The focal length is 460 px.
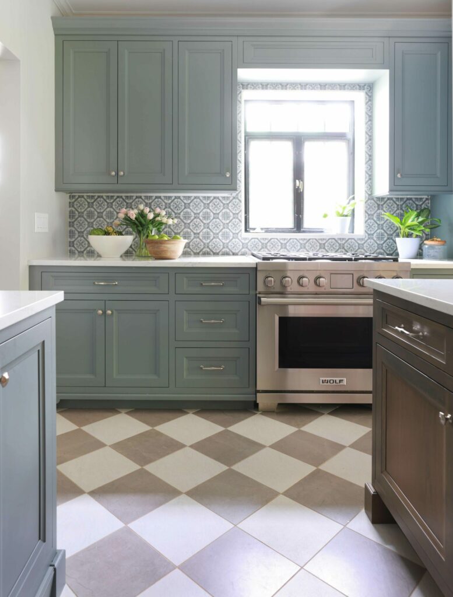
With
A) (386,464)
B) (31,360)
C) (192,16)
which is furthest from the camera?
(192,16)

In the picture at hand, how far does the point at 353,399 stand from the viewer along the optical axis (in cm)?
283

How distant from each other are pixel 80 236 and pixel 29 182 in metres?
0.77

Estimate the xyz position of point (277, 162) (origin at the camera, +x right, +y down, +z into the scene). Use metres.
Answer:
(0.39, -1.05, 3.57)

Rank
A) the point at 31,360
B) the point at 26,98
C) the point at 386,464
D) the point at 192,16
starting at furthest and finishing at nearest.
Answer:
the point at 192,16 > the point at 26,98 > the point at 386,464 > the point at 31,360

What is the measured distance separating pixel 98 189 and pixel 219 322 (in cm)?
123

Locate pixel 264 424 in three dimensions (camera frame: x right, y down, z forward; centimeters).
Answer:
(22, 72, 263)

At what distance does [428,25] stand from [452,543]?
124 inches

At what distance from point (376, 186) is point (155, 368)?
2033 mm

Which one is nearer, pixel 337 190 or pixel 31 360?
pixel 31 360

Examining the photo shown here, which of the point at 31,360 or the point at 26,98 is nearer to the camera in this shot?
the point at 31,360

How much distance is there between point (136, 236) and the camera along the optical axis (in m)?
3.46

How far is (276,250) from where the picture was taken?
3.52 m

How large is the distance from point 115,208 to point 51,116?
74 centimetres

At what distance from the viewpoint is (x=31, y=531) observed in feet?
3.83

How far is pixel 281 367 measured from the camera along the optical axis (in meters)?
2.82

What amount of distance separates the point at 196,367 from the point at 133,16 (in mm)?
2502

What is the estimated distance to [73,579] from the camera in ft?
4.63

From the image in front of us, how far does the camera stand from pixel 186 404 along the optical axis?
2891mm

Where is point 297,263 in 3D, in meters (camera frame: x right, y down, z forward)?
(0.42, -0.21, 2.75)

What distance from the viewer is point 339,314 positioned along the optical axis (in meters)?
2.78

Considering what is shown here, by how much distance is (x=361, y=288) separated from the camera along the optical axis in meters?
2.78
